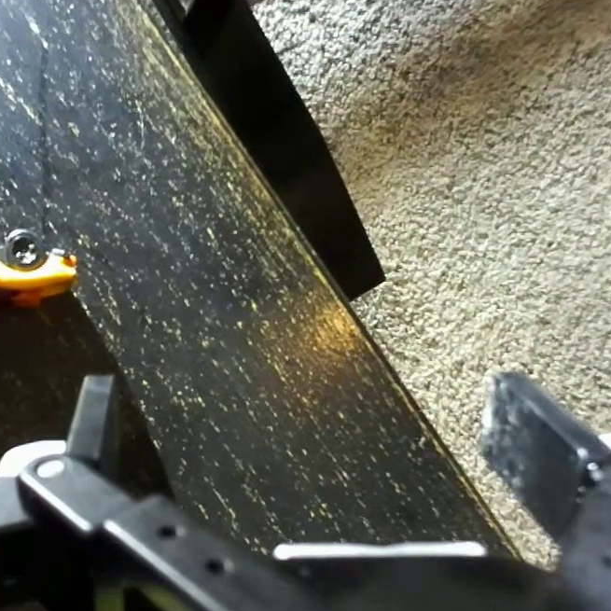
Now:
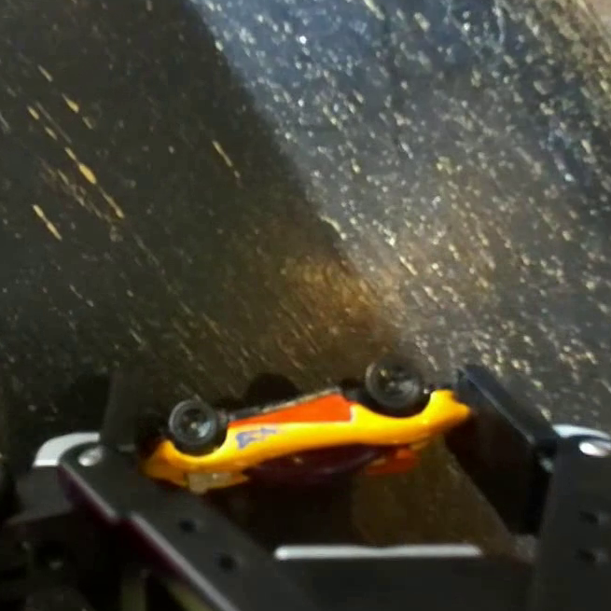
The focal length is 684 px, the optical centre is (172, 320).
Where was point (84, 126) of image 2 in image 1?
out of view
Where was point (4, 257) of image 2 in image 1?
out of view
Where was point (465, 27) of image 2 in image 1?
[114, 133]
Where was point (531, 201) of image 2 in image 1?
[160, 270]
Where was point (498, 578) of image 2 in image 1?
on the gripper
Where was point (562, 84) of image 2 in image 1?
[196, 180]
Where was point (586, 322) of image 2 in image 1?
[202, 369]
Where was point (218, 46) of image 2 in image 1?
out of view
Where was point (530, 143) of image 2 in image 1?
[163, 225]
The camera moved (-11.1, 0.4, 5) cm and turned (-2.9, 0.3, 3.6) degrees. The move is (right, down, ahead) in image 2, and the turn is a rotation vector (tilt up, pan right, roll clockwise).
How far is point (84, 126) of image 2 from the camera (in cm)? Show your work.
In image 1: out of view, so can't triangulate
Depth by eye ≈ 17.1 cm
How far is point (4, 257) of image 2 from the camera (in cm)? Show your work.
In image 1: out of view, so can't triangulate
Depth by eye ≈ 16.6 cm
